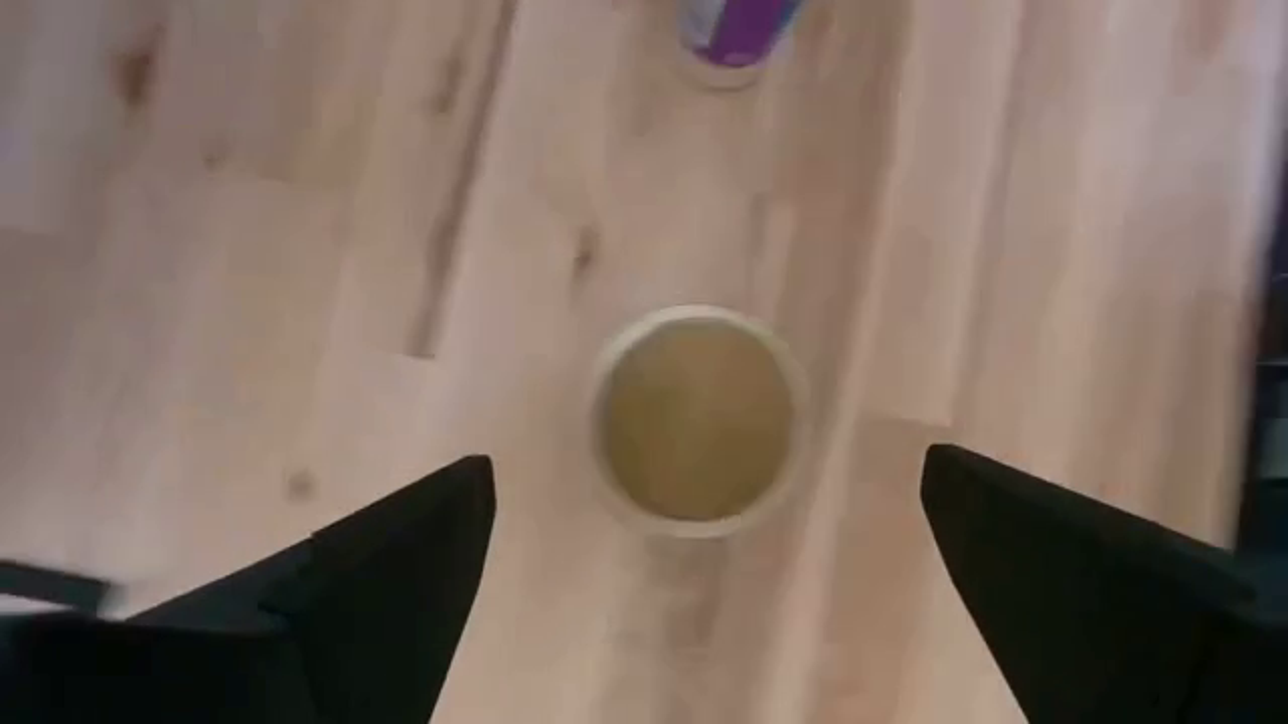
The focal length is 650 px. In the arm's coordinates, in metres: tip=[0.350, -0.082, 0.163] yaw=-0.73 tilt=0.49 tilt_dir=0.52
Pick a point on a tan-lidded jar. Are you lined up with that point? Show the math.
Tan-lidded jar: at (695, 419)
Where the gripper would land: (657, 469)
Offset right in the picture ≈ 0.009 m
Offset up in the picture ≈ 0.012 m
Picture right, in the arm's axes = (cos(yaw), sin(yaw)) = (cos(-0.73), sin(-0.73)) = (0.745, -0.667)
Picture up, in the arm's axes = (-sin(yaw), cos(yaw)) = (0.667, 0.745)
Move = offset right × picture right + offset up × picture up = 0.009 × (0.745, -0.667) + 0.012 × (0.667, 0.745) = (0.015, 0.003) m
Goal = tip + move = (0.350, -0.082) + (0.015, 0.003) = (0.365, -0.079) m
Length of the move = √(0.015² + 0.003²) = 0.015 m
Lined up (within 0.02 m)? 0.015 < 0.02, so yes
